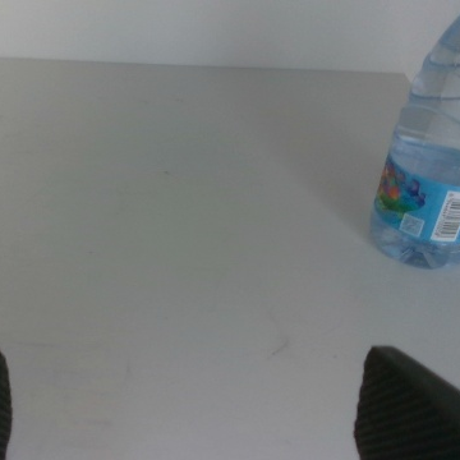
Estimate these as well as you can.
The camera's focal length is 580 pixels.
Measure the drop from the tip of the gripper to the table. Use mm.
128mm
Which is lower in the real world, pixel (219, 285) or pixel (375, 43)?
pixel (219, 285)
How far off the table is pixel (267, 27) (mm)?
41mm
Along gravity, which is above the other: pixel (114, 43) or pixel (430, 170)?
pixel (430, 170)
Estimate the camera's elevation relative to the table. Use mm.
223mm
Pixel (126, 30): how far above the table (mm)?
32mm
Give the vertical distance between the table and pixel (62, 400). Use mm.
0mm
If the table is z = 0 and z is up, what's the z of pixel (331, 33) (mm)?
36mm
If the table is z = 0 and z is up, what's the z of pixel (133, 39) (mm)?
22mm
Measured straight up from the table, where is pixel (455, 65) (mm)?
119mm
